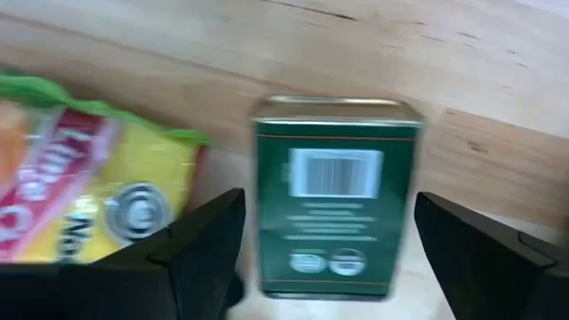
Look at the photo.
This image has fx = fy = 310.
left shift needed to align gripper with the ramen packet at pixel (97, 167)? Yep.
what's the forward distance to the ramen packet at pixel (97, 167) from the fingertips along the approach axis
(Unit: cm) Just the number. 1
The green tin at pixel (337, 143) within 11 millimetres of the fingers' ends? Nope.
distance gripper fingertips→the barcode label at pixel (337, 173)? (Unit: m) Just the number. 0.01
